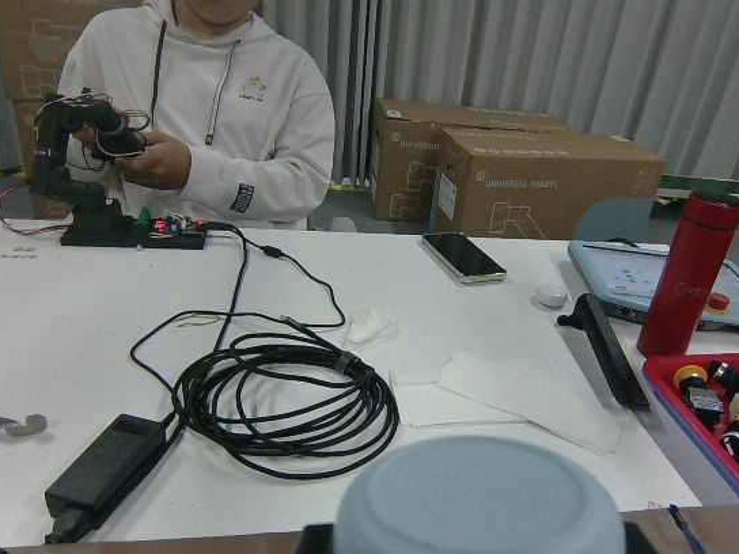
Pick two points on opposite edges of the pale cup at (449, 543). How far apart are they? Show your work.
Real size ≈ 5.6 cm
Endpoints: (333, 543), (625, 543)
Size in the image = 625 - 333 = 292 px
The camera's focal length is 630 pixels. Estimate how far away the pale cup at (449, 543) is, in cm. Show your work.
Distance from the camera = focal length * real size / size in the image = 630 * 5.6 / 292 = 12.1 cm
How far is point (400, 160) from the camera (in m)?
2.908
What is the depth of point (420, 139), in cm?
285.3
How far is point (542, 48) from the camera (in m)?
3.170
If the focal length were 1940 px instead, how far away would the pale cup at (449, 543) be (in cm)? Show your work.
Distance from the camera = focal length * real size / size in the image = 1940 * 5.6 / 292 = 37.2 cm
